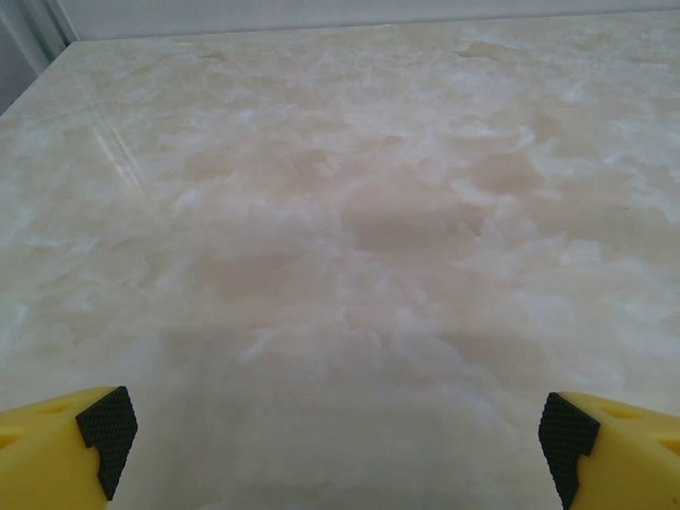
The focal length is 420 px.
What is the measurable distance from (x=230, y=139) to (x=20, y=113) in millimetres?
178

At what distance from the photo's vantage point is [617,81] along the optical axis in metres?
0.279

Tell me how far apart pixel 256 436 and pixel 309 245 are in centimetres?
9.2

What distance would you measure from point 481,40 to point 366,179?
18.6 centimetres

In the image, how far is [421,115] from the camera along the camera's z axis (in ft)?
0.887

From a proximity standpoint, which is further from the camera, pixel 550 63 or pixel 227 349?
pixel 550 63

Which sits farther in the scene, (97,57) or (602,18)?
(97,57)

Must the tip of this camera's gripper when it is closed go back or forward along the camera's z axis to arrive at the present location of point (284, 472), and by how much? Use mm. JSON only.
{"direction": "forward", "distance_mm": 49}

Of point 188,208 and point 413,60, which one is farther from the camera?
point 413,60

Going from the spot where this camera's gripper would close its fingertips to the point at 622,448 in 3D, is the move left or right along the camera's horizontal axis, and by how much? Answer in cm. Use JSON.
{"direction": "right", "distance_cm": 4.8}

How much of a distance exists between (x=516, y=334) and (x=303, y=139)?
0.169 meters

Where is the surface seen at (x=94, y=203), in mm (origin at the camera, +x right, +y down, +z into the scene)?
(-138, -32, 240)

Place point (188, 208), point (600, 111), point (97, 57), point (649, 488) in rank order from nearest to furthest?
point (649, 488)
point (188, 208)
point (600, 111)
point (97, 57)

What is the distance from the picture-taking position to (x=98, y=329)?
0.608ft

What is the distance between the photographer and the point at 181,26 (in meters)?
0.390

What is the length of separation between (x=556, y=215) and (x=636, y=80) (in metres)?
0.152

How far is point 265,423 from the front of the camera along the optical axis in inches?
6.08

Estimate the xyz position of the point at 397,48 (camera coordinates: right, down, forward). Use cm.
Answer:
(5.2, -16.7, 33.0)

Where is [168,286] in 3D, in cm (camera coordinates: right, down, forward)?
(-7.8, 1.3, 19.8)

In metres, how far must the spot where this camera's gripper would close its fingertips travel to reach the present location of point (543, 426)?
0.047

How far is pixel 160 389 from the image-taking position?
16.5 centimetres

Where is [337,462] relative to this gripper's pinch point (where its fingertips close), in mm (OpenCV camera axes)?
(1, 36, 50)

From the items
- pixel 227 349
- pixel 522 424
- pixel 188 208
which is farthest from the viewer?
pixel 188 208

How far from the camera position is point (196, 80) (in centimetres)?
32.3

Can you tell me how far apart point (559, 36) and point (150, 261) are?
34.1 centimetres

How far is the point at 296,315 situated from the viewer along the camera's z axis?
0.183 m

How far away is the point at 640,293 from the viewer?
17.7 centimetres
